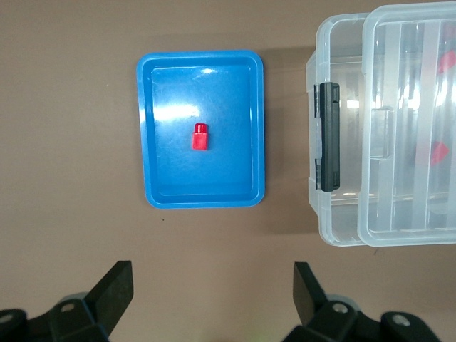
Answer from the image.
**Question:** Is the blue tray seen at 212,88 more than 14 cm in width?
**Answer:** Yes

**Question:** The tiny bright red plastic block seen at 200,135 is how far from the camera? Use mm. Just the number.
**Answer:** 588

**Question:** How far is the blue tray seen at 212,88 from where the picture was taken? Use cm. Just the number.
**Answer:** 60.3

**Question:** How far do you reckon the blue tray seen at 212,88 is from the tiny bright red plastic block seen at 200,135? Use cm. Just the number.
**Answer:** 10.7

